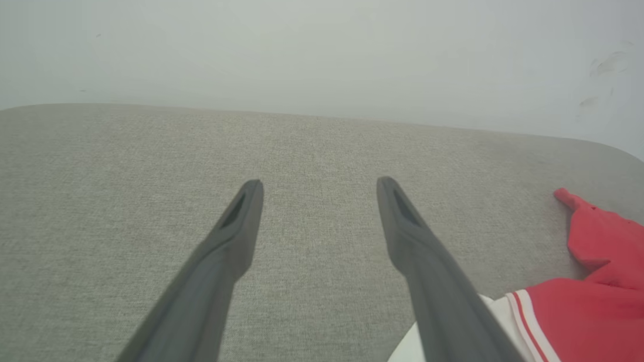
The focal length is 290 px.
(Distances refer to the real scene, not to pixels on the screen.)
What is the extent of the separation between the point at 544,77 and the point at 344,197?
62.3 cm

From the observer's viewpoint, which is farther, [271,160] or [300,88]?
[300,88]

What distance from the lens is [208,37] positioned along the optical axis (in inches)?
20.21

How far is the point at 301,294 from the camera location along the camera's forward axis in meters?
0.211

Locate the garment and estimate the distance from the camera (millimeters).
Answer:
(617, 292), 212 millimeters

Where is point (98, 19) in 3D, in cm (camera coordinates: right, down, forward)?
(-39.1, -28.2, 48.4)

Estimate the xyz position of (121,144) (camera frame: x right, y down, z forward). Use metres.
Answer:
(-0.226, -0.041, 0.325)

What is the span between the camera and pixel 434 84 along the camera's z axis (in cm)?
59.7

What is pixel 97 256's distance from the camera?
21.7cm

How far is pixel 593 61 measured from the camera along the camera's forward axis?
58.1 cm

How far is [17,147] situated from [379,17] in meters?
0.551

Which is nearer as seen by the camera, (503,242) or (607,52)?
(503,242)

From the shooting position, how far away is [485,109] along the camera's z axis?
0.645 m

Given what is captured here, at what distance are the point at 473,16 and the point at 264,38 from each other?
39.9cm

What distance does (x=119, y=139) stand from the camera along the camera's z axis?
33.5 centimetres

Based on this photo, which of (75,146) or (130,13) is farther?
(130,13)

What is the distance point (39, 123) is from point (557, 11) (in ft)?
2.889

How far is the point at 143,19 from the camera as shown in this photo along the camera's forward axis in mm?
489
